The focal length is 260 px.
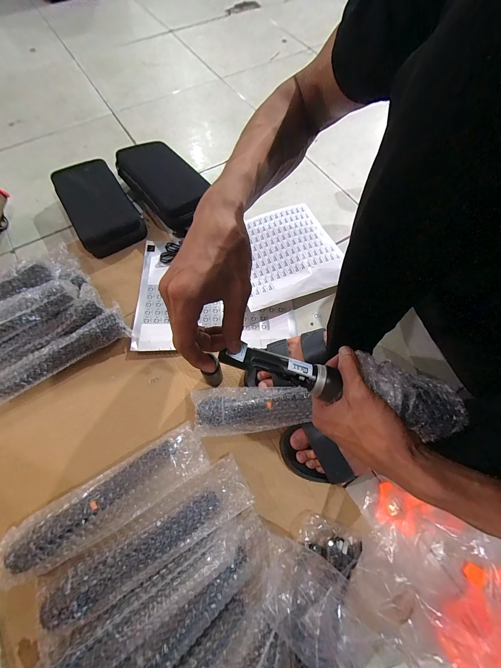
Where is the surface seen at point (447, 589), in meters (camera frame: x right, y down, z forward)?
(0.267, 0.346, 0.354)

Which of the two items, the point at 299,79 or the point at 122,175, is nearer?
the point at 299,79

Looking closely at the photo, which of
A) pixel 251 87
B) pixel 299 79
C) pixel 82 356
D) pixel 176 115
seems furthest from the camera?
pixel 251 87

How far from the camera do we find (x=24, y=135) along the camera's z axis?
76.6 cm

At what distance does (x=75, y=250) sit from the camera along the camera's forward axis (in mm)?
594

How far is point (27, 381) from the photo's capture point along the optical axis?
45.6 cm

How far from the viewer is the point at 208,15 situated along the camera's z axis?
1.013m

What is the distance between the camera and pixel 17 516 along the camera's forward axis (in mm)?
398

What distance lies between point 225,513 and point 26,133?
113.0 cm

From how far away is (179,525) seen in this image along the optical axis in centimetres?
36.8

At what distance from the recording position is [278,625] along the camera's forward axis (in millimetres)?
325

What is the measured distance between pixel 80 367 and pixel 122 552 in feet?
1.004

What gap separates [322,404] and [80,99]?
1.132m

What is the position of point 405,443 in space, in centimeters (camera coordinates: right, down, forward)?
(12.9, 9.1, 21.7)

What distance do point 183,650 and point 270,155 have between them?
579mm

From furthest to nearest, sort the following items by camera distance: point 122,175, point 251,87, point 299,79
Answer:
point 251,87, point 122,175, point 299,79

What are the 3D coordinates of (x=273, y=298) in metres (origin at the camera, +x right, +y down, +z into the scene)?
(0.046, -0.073, 0.537)

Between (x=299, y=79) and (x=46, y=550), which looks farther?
(x=46, y=550)

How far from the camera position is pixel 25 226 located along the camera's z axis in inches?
25.33

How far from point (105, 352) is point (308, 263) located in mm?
455

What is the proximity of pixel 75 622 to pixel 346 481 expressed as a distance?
1.326ft

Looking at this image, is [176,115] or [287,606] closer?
[287,606]

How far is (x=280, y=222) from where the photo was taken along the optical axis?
635mm
